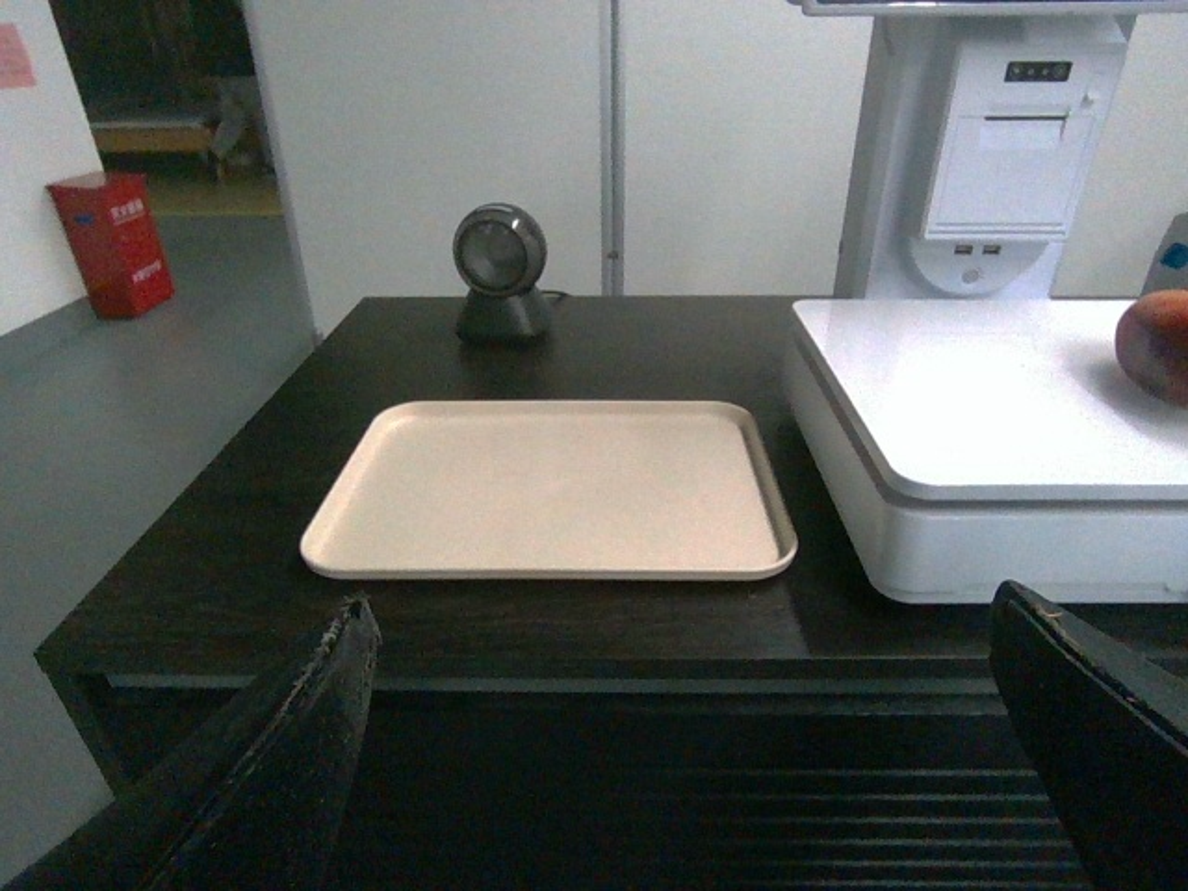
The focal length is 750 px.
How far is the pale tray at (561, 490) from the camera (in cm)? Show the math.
Physical span ≈ 30.1 cm
Endpoints: (331, 490), (776, 490)
Span in the image = 776 - 331 = 445 px
Distance from the camera = focal length * physical span / span in the image = 750 * 30.1 / 445 = 50.7 cm
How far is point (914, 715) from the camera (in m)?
0.39
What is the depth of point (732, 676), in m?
0.39
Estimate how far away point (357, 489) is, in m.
0.52
